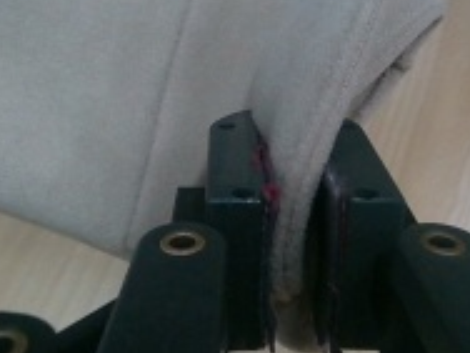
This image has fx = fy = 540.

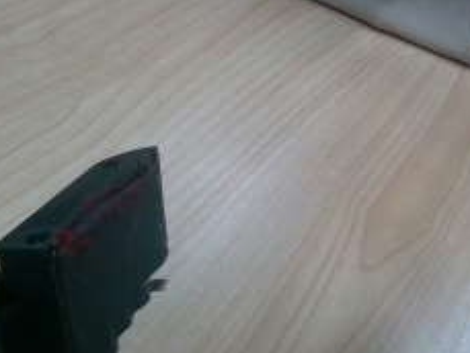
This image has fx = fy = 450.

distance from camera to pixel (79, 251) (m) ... 0.068
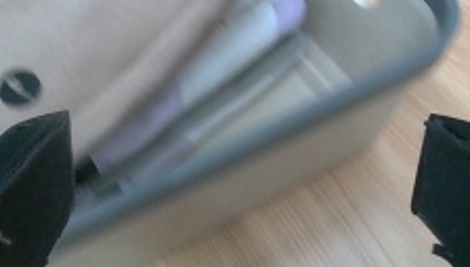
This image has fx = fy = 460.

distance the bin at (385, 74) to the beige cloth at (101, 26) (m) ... 0.126
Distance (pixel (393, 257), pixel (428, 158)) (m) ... 0.150
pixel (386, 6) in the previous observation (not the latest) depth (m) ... 0.245
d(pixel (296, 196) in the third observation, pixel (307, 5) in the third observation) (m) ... 0.118
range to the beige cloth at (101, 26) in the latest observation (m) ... 0.209
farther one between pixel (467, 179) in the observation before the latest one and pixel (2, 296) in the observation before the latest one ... pixel (467, 179) in the observation before the latest one
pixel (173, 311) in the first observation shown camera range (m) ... 0.061
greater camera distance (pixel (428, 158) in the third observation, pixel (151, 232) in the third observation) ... pixel (151, 232) in the third observation
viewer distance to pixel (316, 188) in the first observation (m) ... 0.089
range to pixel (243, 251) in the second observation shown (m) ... 0.152
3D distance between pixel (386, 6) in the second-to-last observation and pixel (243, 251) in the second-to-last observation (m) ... 0.176
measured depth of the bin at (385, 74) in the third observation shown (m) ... 0.177
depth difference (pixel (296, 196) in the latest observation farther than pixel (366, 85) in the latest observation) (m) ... 0.068
